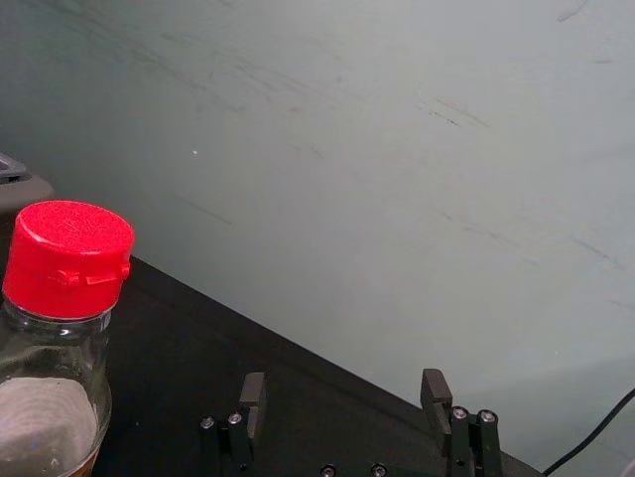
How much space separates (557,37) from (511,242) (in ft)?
0.93

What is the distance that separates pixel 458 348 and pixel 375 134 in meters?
0.39

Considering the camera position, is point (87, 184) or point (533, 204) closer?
point (533, 204)

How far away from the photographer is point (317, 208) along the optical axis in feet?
2.12

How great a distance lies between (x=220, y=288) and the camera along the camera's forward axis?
73.1 cm

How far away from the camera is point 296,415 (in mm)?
320

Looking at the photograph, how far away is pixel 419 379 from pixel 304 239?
1.072 feet

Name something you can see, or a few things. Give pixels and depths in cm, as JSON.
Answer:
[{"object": "red cap", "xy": [68, 258], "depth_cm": 10.7}]

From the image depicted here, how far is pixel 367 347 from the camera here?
706 mm

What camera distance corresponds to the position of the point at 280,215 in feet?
2.17

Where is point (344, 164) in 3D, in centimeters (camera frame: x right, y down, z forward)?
(4.4, -11.7, 61.4)

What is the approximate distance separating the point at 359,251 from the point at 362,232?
3.5 cm

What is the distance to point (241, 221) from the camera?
2.233ft

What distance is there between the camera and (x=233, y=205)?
2.212 feet

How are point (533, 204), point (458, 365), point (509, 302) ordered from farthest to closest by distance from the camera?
point (458, 365) → point (509, 302) → point (533, 204)

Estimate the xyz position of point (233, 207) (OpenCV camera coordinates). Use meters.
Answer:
(-0.144, -0.056, 0.676)

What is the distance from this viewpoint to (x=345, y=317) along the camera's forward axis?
2.286ft

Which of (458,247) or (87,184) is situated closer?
(458,247)
